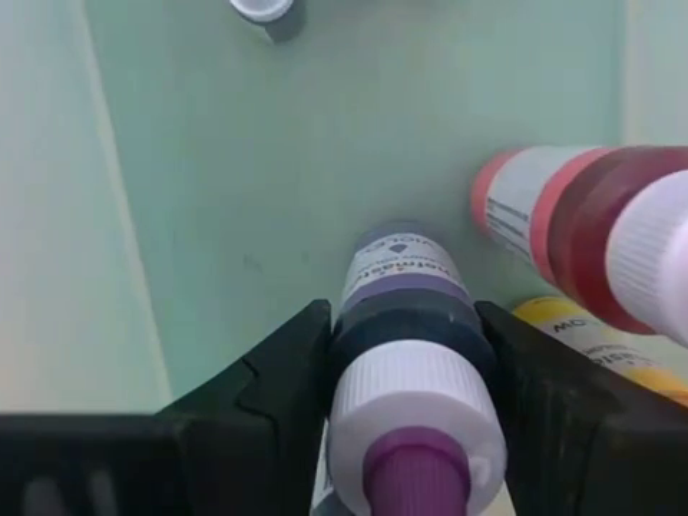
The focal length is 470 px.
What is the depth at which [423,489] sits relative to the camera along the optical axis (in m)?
0.061

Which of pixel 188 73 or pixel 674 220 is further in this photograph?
pixel 188 73

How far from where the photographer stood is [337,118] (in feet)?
0.502

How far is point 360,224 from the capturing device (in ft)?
0.527

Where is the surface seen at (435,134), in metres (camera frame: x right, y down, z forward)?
(0.030, -0.041, 0.153)

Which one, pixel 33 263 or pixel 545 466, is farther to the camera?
pixel 33 263

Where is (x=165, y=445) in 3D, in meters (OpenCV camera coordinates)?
(-0.014, 0.014, 0.036)

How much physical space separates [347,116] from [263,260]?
0.186 ft

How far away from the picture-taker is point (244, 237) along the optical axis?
16.3 cm

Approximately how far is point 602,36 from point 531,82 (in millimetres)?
26

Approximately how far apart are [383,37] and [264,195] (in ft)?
0.209

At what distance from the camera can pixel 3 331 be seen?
0.174 meters

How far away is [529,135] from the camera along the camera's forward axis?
0.152 metres

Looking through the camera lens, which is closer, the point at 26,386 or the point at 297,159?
the point at 297,159

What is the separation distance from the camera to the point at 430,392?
67mm

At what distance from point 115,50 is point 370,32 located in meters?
0.082

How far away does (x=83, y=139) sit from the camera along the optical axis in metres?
0.157

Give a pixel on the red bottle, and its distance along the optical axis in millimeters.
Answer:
[615,228], 72 millimeters
